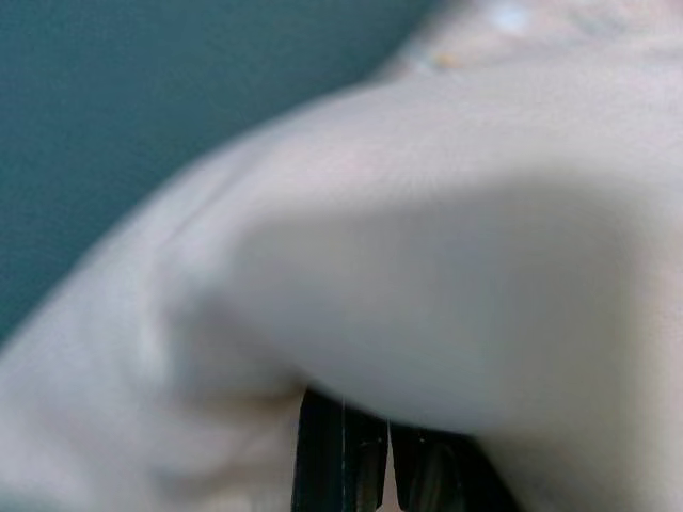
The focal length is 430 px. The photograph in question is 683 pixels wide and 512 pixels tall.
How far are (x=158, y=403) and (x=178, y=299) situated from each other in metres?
0.02

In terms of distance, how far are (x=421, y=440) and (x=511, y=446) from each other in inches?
0.53

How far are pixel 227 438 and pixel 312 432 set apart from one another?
0.03 m

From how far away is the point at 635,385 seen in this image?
0.246 feet

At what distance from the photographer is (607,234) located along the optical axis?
0.09 meters

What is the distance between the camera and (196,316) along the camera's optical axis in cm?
7.1

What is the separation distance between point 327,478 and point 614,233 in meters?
0.08

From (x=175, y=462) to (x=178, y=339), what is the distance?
0.03 m

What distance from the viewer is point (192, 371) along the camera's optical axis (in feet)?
0.25

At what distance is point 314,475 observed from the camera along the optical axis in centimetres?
5.9

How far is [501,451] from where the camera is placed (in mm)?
64

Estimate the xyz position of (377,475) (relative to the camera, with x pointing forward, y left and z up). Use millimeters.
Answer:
(72, -6, -38)

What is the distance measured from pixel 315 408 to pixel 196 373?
0.92 inches

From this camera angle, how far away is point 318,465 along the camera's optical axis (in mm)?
61

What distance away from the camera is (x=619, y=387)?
74 millimetres

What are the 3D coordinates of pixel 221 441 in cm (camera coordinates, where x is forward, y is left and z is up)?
(8.2, 2.3, -3.6)

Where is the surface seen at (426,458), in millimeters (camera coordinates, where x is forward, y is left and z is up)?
(65, -13, -31)

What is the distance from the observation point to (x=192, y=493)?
0.09 metres

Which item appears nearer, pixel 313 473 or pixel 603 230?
pixel 313 473
